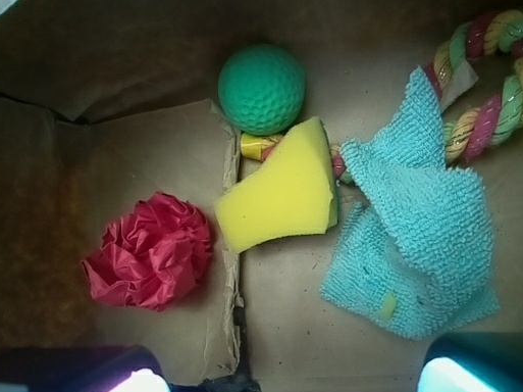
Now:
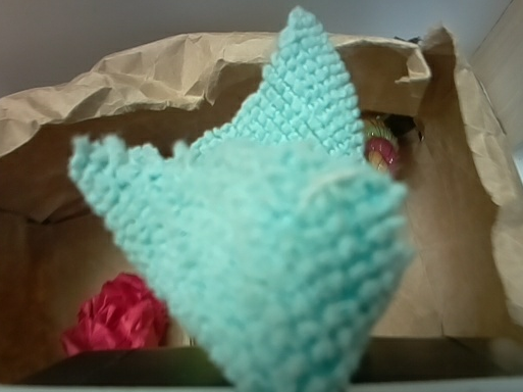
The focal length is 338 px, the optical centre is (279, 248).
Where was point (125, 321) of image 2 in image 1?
[154, 253]
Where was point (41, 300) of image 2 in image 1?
[73, 213]
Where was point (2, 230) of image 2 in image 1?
[26, 126]
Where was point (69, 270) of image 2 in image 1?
[105, 181]
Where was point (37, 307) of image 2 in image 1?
[69, 220]
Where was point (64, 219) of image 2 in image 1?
[102, 120]
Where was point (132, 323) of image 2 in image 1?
[161, 257]
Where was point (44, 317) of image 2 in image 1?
[76, 233]
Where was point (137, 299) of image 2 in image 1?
[175, 226]
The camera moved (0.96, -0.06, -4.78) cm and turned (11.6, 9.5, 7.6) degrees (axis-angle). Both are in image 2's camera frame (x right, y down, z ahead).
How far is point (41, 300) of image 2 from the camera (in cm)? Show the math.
Same point in image 1: (73, 213)
Lens distortion: too large to triangulate
Estimated depth ≈ 21.7 cm
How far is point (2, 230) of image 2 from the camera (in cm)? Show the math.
Same point in image 1: (26, 126)
Lens distortion: too large to triangulate
Estimated depth ≈ 19.0 cm
